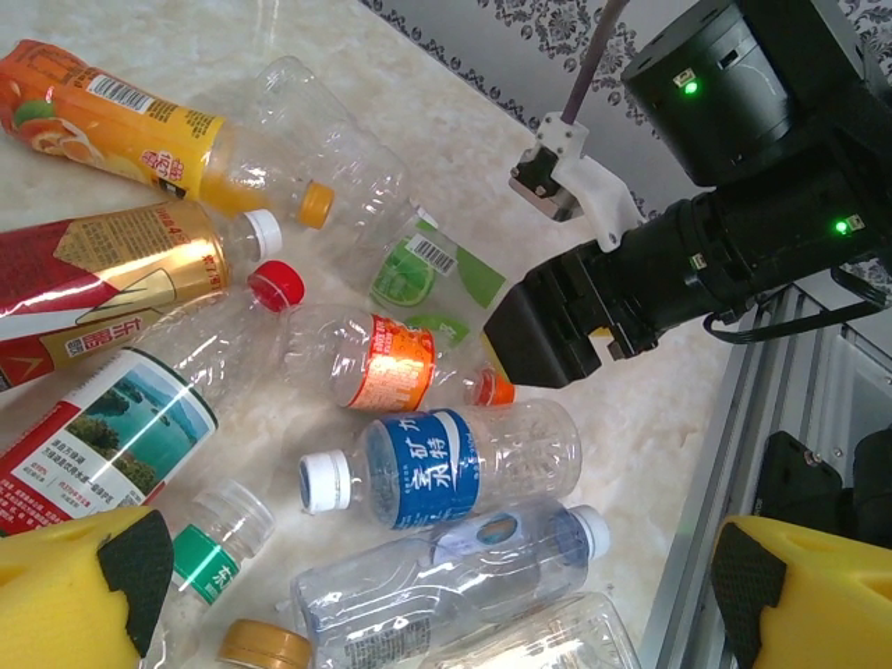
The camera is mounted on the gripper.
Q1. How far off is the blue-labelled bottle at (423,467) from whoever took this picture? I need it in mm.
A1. Roughly 282 mm from the viewpoint.

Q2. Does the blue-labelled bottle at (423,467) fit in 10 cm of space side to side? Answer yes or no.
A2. Yes.

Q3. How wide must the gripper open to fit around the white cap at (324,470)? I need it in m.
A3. 0.026 m or so.

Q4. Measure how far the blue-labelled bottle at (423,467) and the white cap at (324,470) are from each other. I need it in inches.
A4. About 2.0 in apart.

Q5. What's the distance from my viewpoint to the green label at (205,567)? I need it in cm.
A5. I'd say 24.1 cm.

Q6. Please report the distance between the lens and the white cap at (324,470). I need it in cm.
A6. Roughly 27.9 cm.

